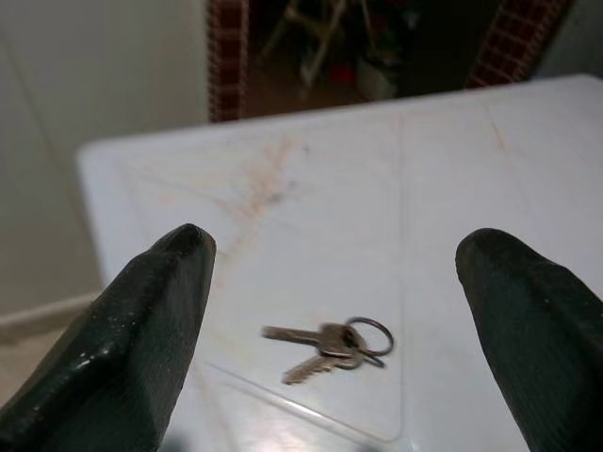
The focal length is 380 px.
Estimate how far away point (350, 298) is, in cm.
23.7
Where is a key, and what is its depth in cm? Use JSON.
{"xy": [321, 363], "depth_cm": 20.2}
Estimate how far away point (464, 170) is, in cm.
37.4
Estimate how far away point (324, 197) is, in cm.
31.1
